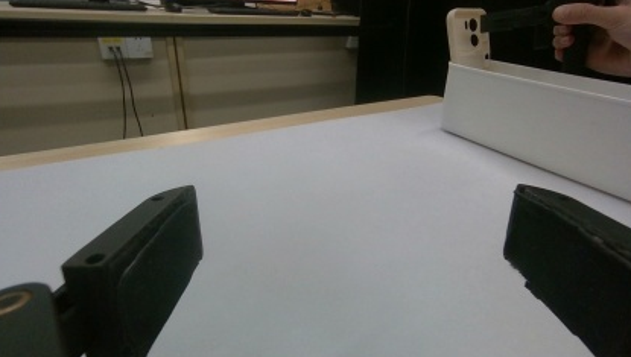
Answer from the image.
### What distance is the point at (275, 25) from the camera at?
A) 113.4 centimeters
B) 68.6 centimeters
A

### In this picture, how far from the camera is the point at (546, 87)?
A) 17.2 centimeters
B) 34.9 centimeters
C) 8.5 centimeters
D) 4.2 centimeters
B

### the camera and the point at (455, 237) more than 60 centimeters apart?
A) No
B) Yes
A

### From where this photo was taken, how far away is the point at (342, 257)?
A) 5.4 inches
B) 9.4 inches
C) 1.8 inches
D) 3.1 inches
B

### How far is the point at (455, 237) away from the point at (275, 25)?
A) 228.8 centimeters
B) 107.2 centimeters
B

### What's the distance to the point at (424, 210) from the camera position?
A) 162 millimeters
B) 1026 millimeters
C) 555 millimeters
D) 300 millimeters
D

